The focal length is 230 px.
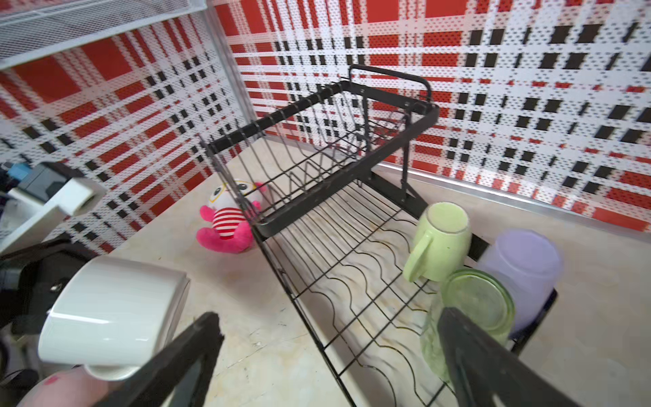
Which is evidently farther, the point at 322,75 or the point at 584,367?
the point at 322,75

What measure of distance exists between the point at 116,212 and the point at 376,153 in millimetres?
744

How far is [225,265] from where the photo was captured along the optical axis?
49.2cm

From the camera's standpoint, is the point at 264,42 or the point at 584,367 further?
the point at 264,42

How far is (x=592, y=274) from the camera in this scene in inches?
14.33

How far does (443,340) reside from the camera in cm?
9.6

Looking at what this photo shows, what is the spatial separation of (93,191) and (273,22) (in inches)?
22.07

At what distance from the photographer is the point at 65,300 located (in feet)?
0.487

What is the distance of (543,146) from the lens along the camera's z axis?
17.33 inches

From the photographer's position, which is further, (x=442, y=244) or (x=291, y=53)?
(x=291, y=53)

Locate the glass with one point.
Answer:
(475, 303)

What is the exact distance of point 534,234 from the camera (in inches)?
10.21

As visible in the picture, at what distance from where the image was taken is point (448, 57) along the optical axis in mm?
434

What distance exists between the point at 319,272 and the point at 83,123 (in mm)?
639

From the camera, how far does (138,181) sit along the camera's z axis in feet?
2.139

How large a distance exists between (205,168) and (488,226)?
2.766 feet

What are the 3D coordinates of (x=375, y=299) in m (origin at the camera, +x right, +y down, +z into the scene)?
(0.080, 0.154, 0.380)

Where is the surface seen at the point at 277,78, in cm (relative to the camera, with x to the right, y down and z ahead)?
(-15.6, -34.9, 70.1)
